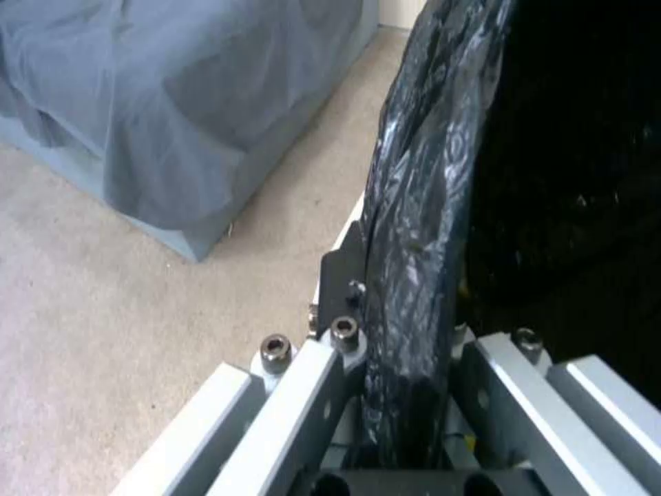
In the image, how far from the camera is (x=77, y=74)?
0.43 m

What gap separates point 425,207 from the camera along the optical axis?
0.320ft

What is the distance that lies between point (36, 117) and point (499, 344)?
667 millimetres

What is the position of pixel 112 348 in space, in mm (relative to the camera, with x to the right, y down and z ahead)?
(-350, 115, 540)

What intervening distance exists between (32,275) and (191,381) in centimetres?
42.3

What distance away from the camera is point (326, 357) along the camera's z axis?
9.2cm

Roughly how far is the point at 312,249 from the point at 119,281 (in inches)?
14.03

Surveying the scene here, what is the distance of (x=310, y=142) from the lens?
0.74m

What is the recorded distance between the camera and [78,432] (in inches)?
18.71

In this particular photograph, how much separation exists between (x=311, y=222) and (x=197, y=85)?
0.857 ft

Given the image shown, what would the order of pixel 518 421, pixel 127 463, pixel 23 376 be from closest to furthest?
pixel 518 421 → pixel 127 463 → pixel 23 376

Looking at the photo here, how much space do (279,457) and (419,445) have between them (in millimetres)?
41

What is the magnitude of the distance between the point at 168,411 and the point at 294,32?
0.49 m

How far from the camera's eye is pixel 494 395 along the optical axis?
0.287 feet

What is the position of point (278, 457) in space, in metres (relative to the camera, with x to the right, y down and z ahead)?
(-0.011, 0.031, 0.068)

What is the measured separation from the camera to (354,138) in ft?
2.39

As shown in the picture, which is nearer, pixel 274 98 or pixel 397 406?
pixel 397 406

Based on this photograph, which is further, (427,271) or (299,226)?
(299,226)

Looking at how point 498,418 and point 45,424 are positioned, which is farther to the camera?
point 45,424

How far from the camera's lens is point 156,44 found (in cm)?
42.2

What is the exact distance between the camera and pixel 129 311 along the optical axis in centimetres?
57.3

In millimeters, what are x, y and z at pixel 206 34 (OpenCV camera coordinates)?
(-166, -219, 448)

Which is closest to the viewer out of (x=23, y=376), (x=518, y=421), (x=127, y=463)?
(x=518, y=421)
